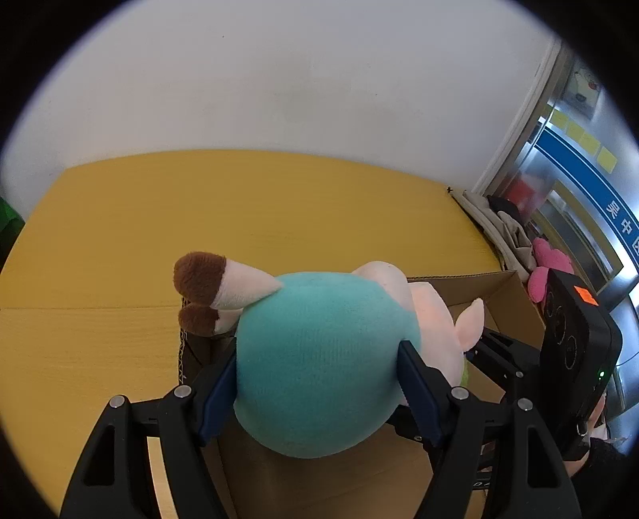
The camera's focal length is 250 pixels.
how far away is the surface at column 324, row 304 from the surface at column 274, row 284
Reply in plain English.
As the crow flies, the surface at column 274, row 284 to the surface at column 324, row 304 is 24 millimetres.
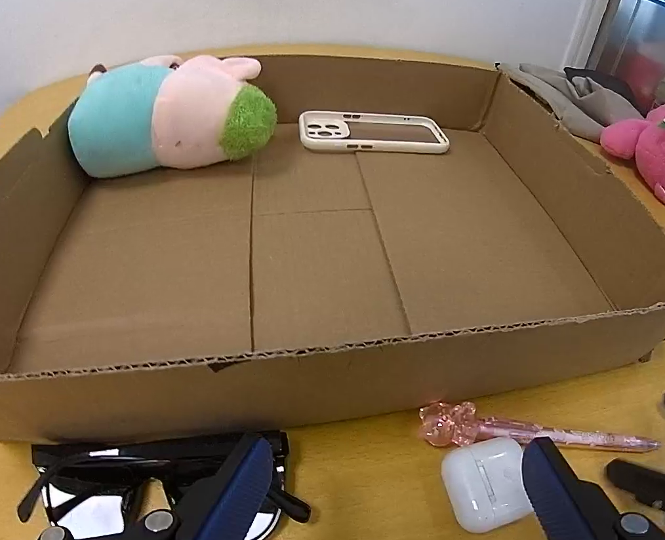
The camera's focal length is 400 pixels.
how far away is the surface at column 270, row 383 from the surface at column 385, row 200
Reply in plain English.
As the crow flies, the surface at column 385, row 200 to the surface at column 270, row 383 is 218 millimetres.
